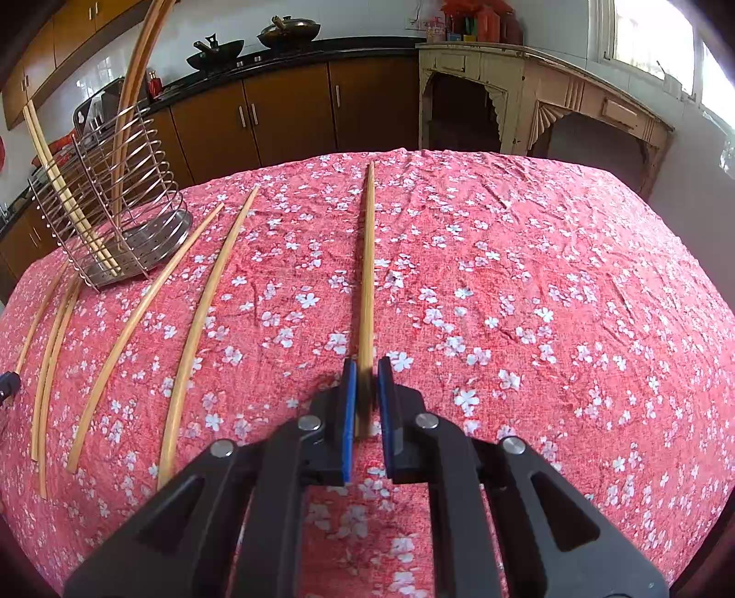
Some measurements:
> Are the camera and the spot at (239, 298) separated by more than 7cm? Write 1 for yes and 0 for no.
1
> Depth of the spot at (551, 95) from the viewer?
39.2cm
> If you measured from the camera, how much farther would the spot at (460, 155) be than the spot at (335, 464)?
22.7cm
